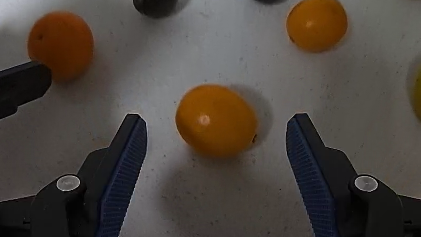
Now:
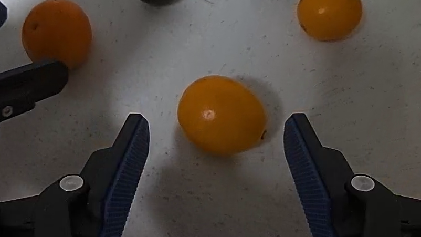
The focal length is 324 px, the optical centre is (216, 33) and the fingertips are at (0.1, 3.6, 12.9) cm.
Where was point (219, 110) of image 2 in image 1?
[214, 116]
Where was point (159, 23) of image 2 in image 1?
[158, 34]
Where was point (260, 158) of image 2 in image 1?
[252, 160]
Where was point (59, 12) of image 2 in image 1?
[63, 23]
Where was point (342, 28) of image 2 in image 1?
[328, 40]
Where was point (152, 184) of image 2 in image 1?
[151, 185]
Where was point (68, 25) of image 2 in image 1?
[72, 36]
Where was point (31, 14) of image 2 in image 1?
[36, 26]
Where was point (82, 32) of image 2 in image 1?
[84, 43]
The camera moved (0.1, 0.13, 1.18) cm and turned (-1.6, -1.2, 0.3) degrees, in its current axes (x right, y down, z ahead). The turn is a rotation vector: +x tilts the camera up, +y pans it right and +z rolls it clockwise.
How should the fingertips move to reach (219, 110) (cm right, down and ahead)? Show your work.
In image 1: (214, 116)
Lens distortion: small
Corrected for the turn = (214, 116) rotated by (1.6, 1.2, -0.3) degrees = (221, 106)
Shift in y = 106 - 110 = -4 px, too small to triangulate
Depth ≈ 12.1 cm
Right of the camera = (x - centre x) · depth / focal length = (219 - 216) · 12.1 / 324 = 0.1 cm
Down from the camera = (y - centre y) · depth / focal length = (110 - 33) · 12.1 / 324 = 2.9 cm
Offset = (right, down, depth) - fingertips = (0.1, 2.9, 12.1) - (0.1, 3.6, 12.9) = (0.0, -0.7, -0.8) cm
Between the fingers? yes
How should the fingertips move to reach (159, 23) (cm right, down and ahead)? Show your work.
In image 1: (158, 34)
Lens distortion: small
Corrected for the turn = (158, 34) rotated by (1.6, 1.2, -0.3) degrees = (165, 25)
Shift in x = 165 - 159 = 6 px, too small to triangulate
Depth ≈ 18.4 cm
Right of the camera = (x - centre x) · depth / focal length = (159 - 216) · 18.4 / 324 = -3.2 cm
Down from the camera = (y - centre y) · depth / focal length = (23 - 33) · 18.4 / 324 = -0.6 cm
Offset = (right, down, depth) - fingertips = (-3.2, -0.6, 18.4) - (0.1, 3.6, 12.9) = (-3.3, -4.2, 5.5) cm
Between the fingers? no
